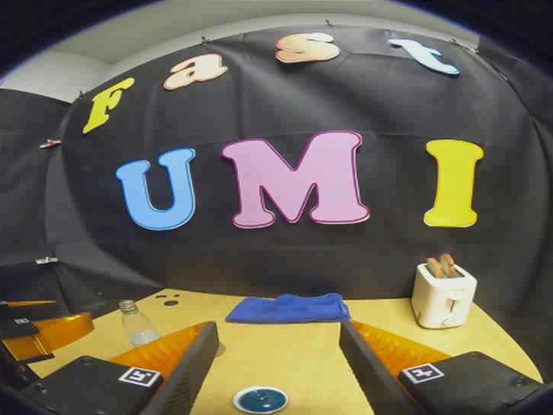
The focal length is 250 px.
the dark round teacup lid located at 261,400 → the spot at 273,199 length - 56 cm
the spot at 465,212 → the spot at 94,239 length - 145 cm
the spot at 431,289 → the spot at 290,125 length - 61 cm
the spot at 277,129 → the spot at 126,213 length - 66 cm
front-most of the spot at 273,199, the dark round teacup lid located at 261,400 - the dark round teacup lid located at 261,400
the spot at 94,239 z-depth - 90 cm
